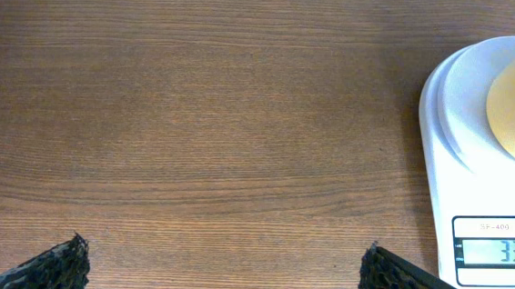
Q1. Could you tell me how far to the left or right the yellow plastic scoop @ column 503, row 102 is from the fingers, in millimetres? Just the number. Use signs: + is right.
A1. +201

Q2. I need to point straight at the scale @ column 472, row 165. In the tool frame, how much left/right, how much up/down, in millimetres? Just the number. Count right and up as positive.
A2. [+200, -41]

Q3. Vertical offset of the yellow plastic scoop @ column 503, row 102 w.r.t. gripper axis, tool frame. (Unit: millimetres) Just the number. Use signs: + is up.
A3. +13

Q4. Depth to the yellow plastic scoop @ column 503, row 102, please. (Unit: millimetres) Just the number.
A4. 214

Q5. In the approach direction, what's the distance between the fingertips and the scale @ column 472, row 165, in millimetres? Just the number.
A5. 142

